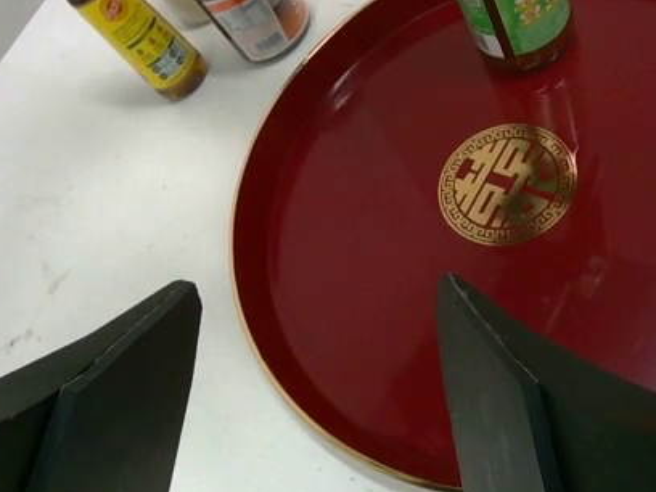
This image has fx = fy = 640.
Input: Which one is less deep in the scene, the surface at (x=574, y=259) or the small tan-capped bottle located at (x=118, y=8)?
Output: the surface at (x=574, y=259)
Input: Out of the surface at (x=534, y=298) and the surface at (x=637, y=462), which one is the farther away?
Output: the surface at (x=534, y=298)
Input: For this image, determine the depth of the surface at (x=29, y=455).
Output: around 7.2 centimetres
Input: How far off is the surface at (x=637, y=462) from the small tan-capped bottle located at (x=118, y=8)?
Output: around 42.6 centimetres
Input: Is the surface at (x=336, y=222) more in the foreground than the surface at (x=397, y=394)? Reply YES or NO.
Output: NO
Input: Can you tell how far the surface at (x=55, y=20) is from the camera?
Output: around 62.8 centimetres
Input: Give the 3D distance separating the surface at (x=336, y=222) and the surface at (x=574, y=259).
Output: around 13.0 centimetres
Input: Give the 3D distance separating the surface at (x=397, y=394) and the surface at (x=29, y=455).
Output: around 24.1 centimetres
